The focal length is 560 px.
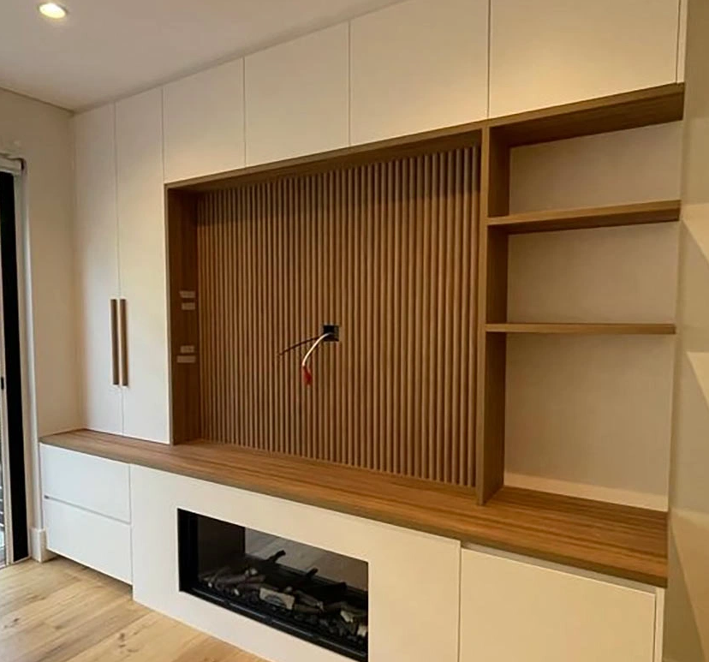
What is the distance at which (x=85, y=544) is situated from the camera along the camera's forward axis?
2.82 meters

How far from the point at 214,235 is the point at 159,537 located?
4.98ft

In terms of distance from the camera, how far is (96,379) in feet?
10.3

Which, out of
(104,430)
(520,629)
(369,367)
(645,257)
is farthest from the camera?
(104,430)

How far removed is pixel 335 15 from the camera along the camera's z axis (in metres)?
2.23

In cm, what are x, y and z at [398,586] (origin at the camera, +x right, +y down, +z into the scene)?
(15, 89, 192)

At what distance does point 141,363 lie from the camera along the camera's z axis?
291 centimetres

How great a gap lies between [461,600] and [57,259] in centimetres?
275

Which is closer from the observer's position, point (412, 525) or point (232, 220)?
point (412, 525)

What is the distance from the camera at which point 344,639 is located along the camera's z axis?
2123 millimetres

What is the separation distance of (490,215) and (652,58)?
23.7 inches

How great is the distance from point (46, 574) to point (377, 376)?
2.16 meters

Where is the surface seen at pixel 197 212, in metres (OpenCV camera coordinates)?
(-0.83, -0.62, 2.93)

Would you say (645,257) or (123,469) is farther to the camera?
(123,469)

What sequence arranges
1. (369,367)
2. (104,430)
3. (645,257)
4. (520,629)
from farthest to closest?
(104,430) → (369,367) → (645,257) → (520,629)

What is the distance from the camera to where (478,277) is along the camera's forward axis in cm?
199

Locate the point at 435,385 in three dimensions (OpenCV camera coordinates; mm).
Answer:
(319, 225, 2267)

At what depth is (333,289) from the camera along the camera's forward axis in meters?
2.52

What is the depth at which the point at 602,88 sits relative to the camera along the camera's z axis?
1785mm

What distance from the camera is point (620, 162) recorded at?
2.03 metres

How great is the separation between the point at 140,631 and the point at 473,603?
5.12 ft

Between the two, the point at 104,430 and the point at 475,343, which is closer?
the point at 475,343

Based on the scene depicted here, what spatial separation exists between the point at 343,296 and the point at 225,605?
1470 mm
